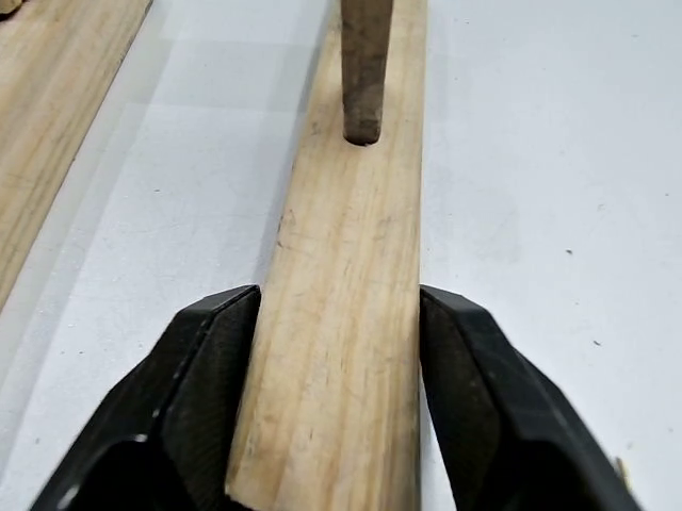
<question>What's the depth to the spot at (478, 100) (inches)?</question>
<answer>5.6 in</answer>
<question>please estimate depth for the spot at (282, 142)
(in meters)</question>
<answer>0.135 m</answer>
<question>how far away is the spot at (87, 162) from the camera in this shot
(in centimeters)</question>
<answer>12.7 cm</answer>
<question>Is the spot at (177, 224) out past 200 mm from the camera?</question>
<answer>No</answer>
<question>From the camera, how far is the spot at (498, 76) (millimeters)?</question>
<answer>149 mm</answer>
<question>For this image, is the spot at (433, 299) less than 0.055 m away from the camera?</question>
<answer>No</answer>
